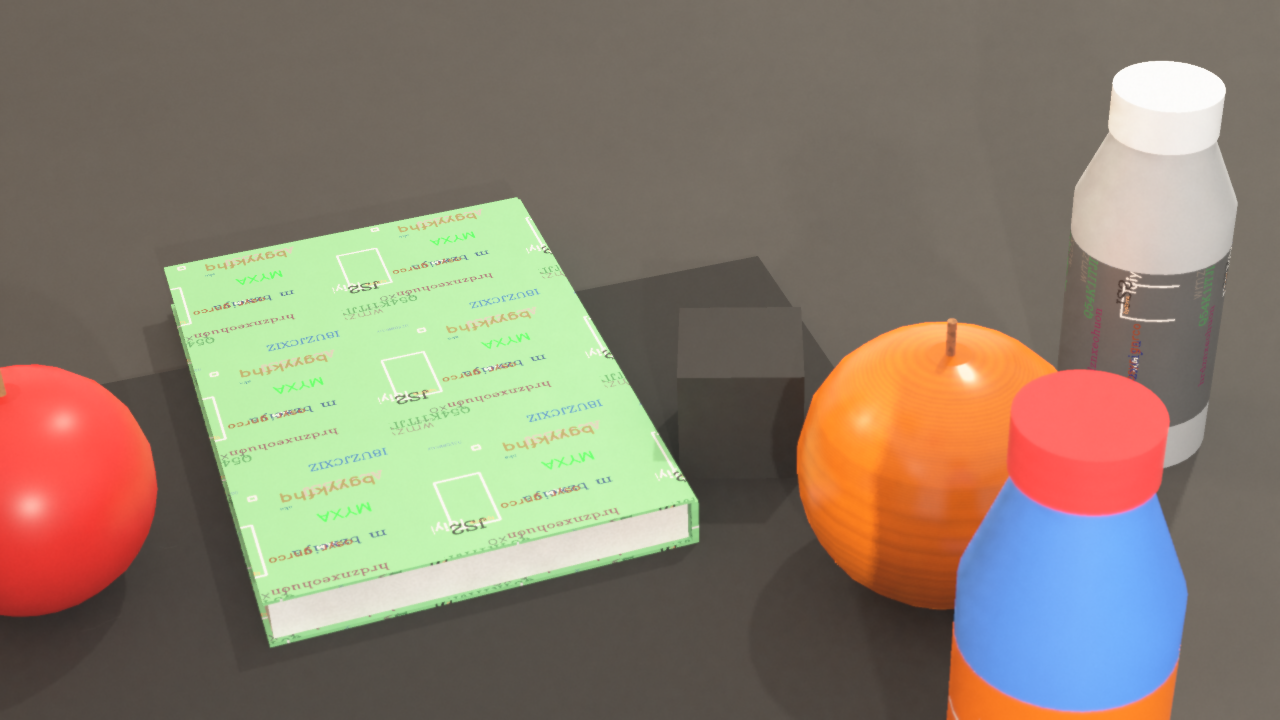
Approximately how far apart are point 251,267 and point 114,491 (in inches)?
6.11

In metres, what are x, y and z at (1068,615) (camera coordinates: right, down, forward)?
(0.083, 0.050, 0.412)

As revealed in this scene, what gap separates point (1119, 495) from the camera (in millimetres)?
402

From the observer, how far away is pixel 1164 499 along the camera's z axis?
61.1 cm

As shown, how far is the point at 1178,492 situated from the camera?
614mm

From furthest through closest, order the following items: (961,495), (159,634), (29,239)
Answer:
1. (29,239)
2. (159,634)
3. (961,495)

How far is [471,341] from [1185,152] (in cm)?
22.3

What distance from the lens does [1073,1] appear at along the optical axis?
0.883m

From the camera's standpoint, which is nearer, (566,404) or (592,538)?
(592,538)

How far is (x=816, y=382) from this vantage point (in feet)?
2.169

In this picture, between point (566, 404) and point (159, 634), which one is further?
point (566, 404)

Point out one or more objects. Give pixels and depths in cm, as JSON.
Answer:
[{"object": "bottle", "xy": [1153, 245], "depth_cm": 57.9}]

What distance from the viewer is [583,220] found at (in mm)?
751

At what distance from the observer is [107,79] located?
0.854 meters

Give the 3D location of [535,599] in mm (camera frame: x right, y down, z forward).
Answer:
(-29, 66, 581)

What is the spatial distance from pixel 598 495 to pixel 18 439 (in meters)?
0.157

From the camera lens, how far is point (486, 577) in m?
0.583

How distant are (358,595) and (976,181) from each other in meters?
0.304
